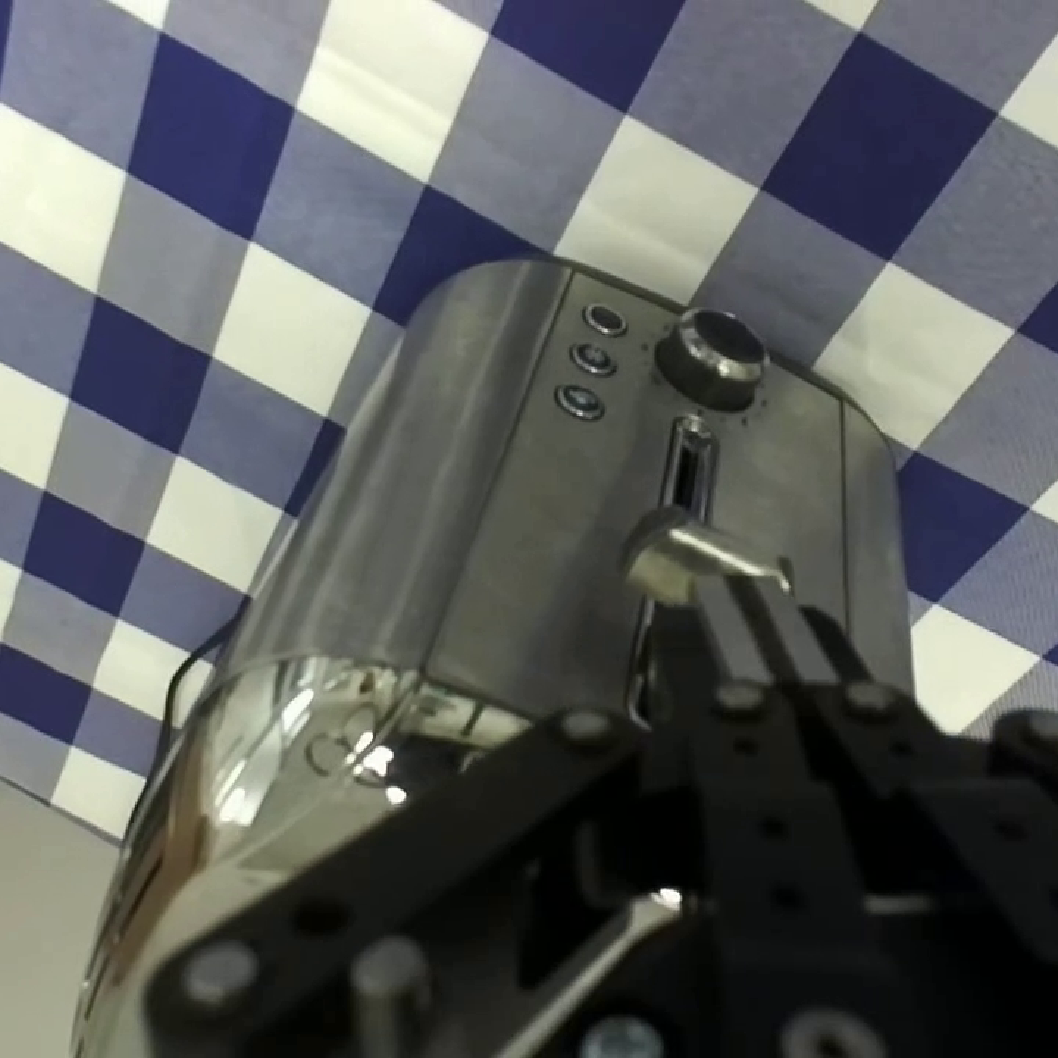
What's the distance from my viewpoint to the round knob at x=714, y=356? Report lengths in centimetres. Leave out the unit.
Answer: 26.0
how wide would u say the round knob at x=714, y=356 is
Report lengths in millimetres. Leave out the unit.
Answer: 26
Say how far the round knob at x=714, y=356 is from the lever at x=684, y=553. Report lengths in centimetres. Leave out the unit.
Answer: 8.9
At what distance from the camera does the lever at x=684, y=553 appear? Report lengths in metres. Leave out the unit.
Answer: 0.187
